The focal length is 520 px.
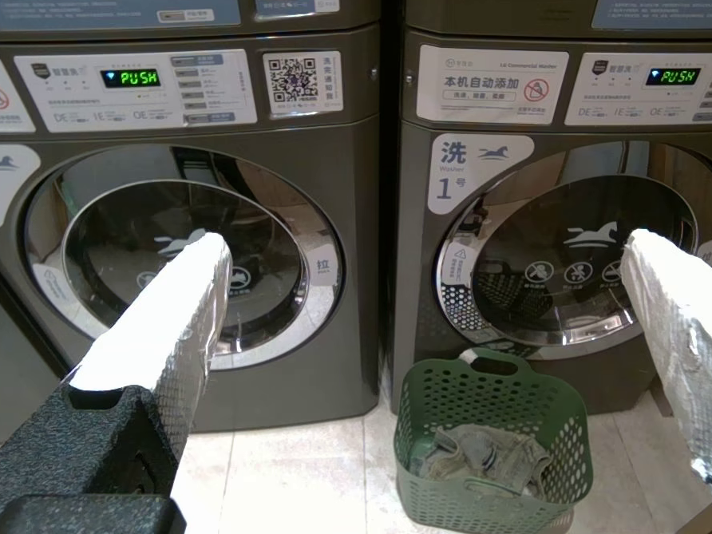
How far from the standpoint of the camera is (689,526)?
1108 mm

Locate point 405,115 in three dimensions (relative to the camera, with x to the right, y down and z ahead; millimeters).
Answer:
(68, -217, 743)

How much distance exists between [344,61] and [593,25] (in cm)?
31.4

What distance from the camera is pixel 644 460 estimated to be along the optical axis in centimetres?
128.6

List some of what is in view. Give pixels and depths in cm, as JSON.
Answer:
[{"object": "green lattice-holed laundry basket", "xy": [493, 449], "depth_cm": 118.7}, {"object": "pale tiled floor", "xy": [287, 482], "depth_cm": 125.3}]

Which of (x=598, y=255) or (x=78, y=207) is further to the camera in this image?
(x=598, y=255)

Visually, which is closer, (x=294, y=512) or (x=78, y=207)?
(x=78, y=207)

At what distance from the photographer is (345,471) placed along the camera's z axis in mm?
1266

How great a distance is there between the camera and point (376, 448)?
1302 mm

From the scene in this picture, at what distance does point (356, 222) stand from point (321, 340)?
1.046 ft

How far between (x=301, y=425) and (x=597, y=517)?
29.46 inches

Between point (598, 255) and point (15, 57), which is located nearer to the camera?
point (15, 57)

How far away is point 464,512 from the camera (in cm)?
105.7

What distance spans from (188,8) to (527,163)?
0.496 m

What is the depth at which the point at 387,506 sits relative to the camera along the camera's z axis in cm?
120.3

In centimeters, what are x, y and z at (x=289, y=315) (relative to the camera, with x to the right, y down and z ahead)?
(-13.4, 9.6, 104.6)

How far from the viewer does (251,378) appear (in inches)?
46.18

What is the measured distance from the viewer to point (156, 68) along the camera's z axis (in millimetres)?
663
